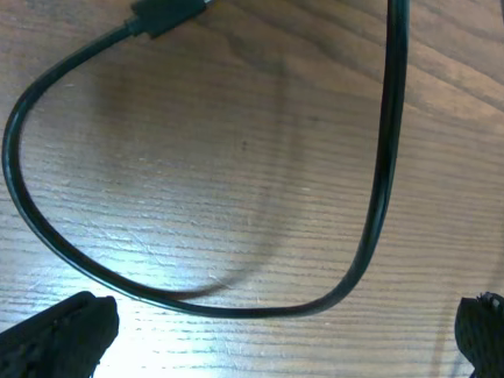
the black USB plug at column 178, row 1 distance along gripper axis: 4.1 inches
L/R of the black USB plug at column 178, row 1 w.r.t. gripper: left
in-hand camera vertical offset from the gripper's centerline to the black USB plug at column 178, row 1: up 2.8 inches
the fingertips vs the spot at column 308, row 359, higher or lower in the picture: higher
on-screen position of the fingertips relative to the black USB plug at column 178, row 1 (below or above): below
